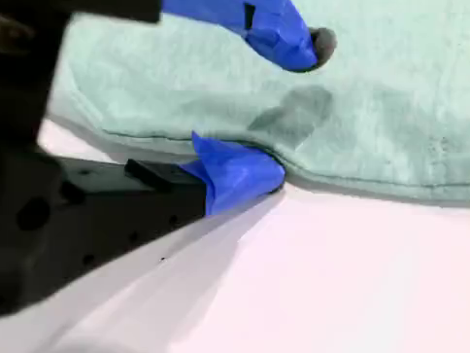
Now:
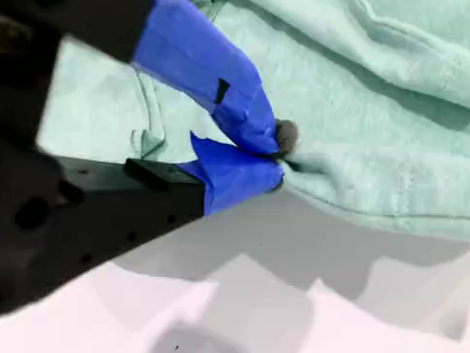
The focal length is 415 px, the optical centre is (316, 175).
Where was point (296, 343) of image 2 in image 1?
[213, 270]
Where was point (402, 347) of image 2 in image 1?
[337, 274]
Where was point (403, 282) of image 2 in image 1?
[345, 215]
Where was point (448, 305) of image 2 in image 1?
[388, 237]
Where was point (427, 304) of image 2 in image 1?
[368, 235]
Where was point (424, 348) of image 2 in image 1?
[361, 275]
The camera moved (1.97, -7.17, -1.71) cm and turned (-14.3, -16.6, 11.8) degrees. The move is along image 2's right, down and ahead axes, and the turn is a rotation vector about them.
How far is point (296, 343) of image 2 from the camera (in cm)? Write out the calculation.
Match in image 1: (213, 270)
Lens distortion: too large to triangulate
Estimated depth ~ 16.5 cm
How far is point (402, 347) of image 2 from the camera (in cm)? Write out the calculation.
Match in image 1: (337, 274)
Lens distortion: too large to triangulate
Estimated depth ~ 15.0 cm
